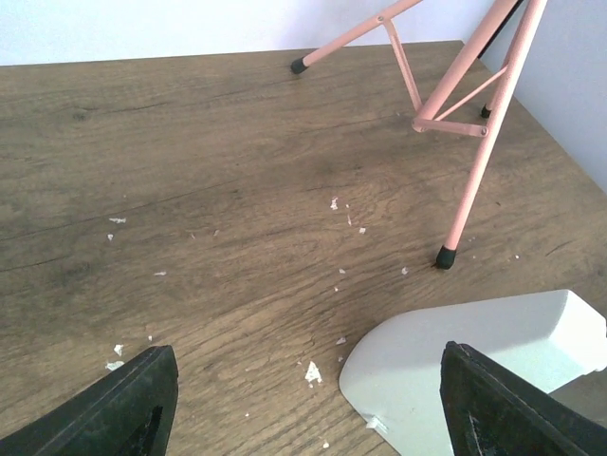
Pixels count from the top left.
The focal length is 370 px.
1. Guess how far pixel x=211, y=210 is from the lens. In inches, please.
Maybe 15.5 inches.
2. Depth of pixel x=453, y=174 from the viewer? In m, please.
I'd estimate 0.539 meters.
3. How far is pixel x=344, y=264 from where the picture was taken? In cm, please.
Estimated at 40.7 centimeters.
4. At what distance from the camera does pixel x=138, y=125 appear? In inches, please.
16.8 inches from the camera.
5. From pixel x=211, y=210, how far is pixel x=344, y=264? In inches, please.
About 6.1 inches.
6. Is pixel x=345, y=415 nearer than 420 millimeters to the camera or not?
Yes.
